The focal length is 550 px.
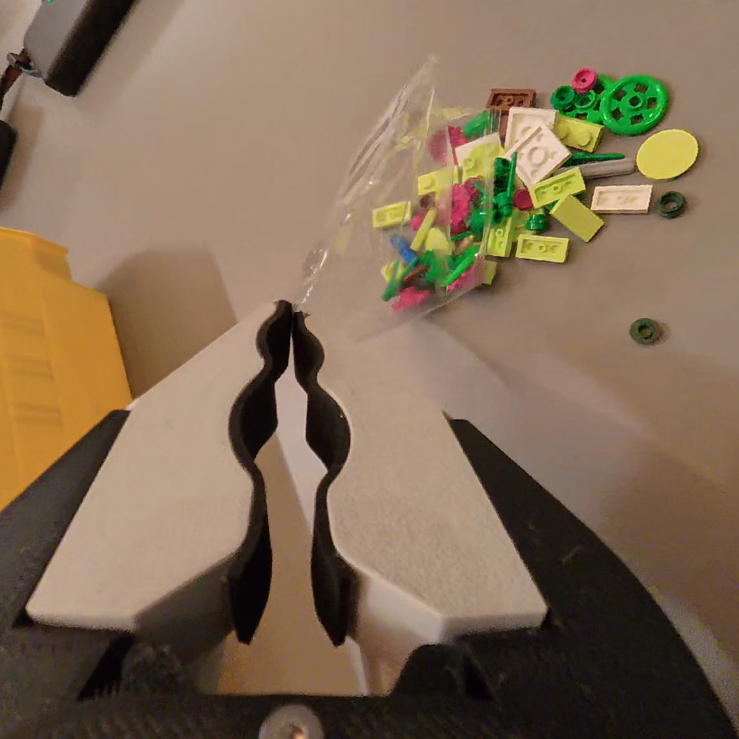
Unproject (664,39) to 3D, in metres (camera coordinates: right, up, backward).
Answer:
(0.094, 0.107, -0.192)

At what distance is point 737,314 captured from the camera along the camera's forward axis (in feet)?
0.57

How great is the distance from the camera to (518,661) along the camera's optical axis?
63 mm

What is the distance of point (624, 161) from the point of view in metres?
0.19

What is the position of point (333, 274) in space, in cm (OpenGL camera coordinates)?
(-1.5, 3.5, -20.2)

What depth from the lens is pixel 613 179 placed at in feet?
0.64

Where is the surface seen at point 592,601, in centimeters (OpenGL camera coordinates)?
(2.6, -2.8, -7.1)

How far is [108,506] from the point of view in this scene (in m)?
0.07

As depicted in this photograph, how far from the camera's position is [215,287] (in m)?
0.27

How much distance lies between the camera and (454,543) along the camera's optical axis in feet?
0.25

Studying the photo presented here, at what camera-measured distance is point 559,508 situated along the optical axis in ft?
0.27

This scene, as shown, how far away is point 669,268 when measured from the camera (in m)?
0.18
